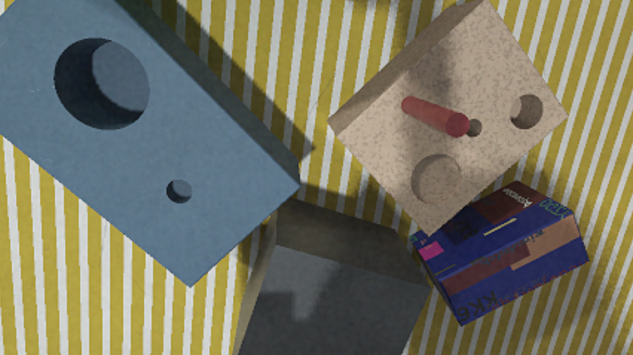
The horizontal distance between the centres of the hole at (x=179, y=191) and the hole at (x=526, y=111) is 122 millimeters.
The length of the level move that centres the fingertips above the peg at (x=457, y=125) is 84 millimeters.
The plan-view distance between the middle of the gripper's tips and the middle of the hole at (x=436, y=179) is 63 millimeters.
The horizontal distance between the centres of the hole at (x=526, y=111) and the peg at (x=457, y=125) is 42 millimeters.
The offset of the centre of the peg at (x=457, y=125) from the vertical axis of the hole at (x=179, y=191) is 82 millimeters.
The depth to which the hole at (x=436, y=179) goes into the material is 3 millimeters.
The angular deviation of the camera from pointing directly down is 16 deg.
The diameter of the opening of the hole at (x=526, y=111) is 12 millimeters.
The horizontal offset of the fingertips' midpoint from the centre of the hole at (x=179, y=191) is 80 millimeters.
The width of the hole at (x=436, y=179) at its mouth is 19 millimeters.
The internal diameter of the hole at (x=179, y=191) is 8 millimeters.
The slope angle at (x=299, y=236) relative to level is 90 deg.
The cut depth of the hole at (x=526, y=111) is 16 millimeters.
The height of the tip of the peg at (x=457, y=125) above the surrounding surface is 45 millimeters.
